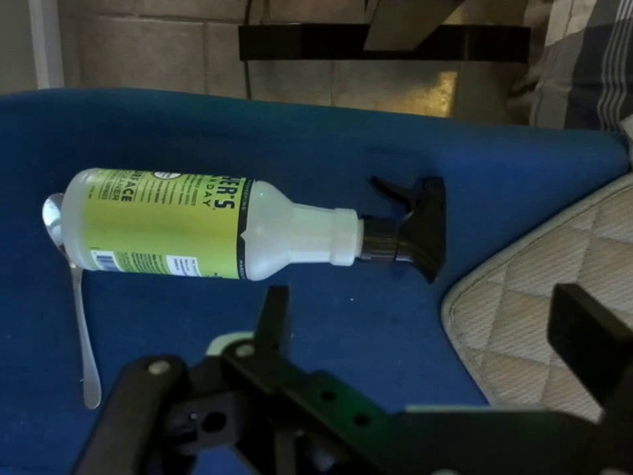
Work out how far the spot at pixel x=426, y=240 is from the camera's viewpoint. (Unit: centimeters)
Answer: 32.9 centimetres.
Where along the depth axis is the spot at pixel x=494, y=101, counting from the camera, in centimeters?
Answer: 112.0 centimetres.
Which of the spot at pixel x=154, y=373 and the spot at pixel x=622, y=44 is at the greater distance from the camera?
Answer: The spot at pixel x=622, y=44.
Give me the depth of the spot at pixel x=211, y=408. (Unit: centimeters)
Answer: 11.3 centimetres.
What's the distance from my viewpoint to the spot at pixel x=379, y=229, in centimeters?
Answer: 32.5 centimetres.
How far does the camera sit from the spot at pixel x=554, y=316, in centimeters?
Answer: 15.5 centimetres.
